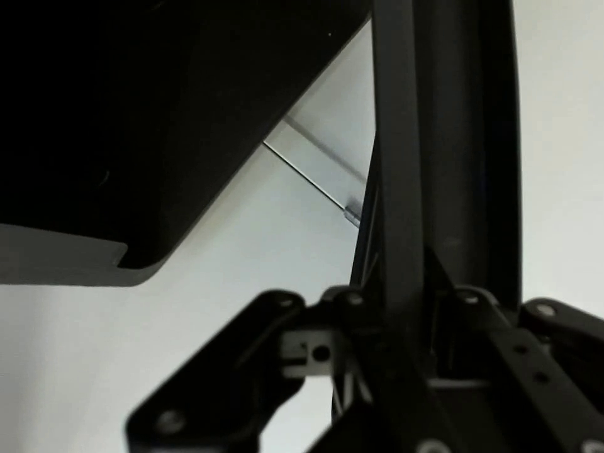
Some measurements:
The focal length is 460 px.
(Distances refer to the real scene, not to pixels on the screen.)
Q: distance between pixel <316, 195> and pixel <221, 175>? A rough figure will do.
16 centimeters
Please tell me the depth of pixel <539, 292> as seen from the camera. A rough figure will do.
65 centimeters
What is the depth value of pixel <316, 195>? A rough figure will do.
73 centimeters
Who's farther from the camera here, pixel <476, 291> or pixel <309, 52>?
pixel <309, 52>
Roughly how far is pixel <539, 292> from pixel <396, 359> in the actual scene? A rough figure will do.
65 centimeters
